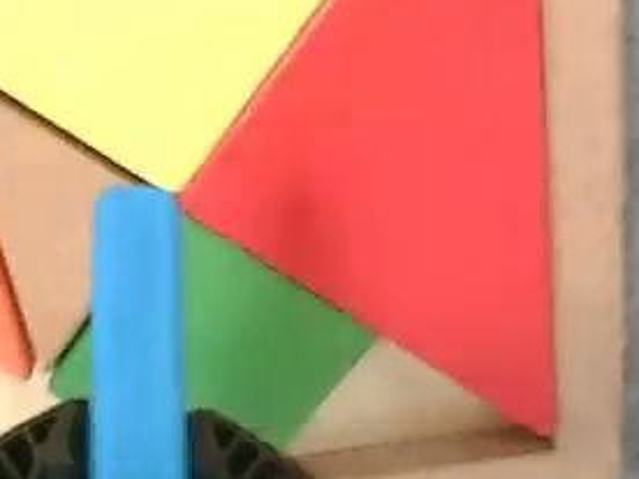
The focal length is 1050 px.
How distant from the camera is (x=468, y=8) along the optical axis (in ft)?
0.468

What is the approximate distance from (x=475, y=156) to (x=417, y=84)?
1.4 cm

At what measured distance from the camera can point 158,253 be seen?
0.121 meters

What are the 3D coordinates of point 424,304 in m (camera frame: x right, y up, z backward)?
(0.016, -0.010, -0.163)

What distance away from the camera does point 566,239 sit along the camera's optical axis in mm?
163

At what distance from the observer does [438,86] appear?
0.483ft

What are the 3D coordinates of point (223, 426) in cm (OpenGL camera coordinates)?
(-1.1, -2.2, -12.2)

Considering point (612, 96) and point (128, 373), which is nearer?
point (128, 373)

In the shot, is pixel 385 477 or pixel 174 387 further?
pixel 385 477

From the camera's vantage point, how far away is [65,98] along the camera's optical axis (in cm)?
14.0

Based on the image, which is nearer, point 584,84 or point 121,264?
point 121,264

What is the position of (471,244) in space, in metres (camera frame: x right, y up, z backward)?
(0.022, -0.001, -0.159)

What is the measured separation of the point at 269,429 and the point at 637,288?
0.207 ft

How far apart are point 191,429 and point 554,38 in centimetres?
7.2

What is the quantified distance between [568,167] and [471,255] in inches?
0.71

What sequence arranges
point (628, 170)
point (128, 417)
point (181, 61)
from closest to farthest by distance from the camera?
point (128, 417) → point (181, 61) → point (628, 170)

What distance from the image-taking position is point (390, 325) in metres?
0.163

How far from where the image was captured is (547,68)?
0.150 m

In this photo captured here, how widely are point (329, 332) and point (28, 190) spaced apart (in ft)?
0.170

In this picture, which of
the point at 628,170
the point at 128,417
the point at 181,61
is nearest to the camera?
the point at 128,417

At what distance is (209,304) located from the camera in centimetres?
16.1

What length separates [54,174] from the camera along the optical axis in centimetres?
14.6

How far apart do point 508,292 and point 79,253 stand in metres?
0.064
